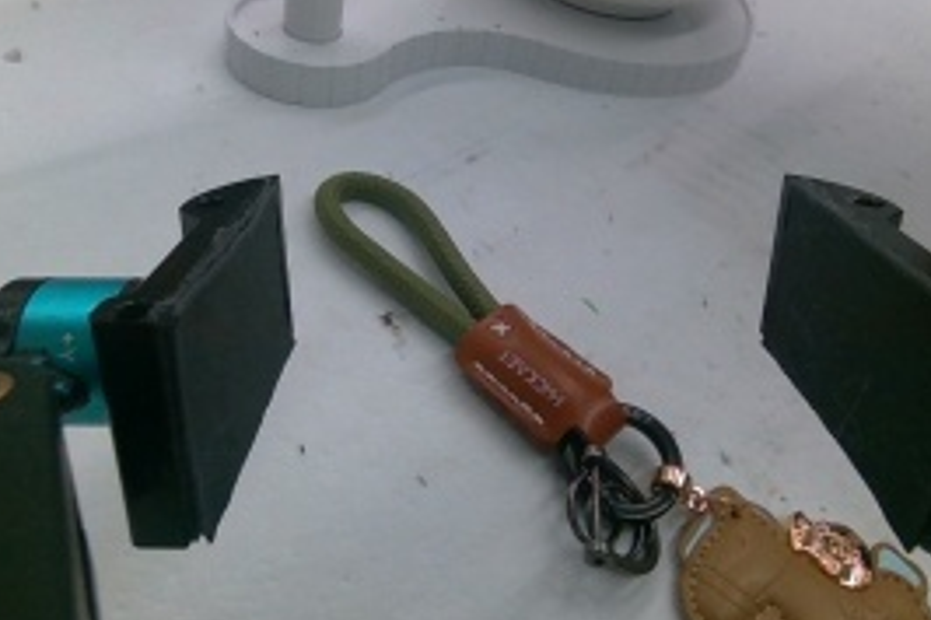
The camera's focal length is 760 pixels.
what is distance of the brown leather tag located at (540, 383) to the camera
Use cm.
17.4 centimetres
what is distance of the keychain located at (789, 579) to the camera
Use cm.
15.8 centimetres
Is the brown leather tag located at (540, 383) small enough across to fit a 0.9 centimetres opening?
nope
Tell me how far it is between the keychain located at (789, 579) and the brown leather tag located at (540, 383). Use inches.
2.6 inches
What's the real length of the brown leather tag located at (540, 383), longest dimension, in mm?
40 millimetres
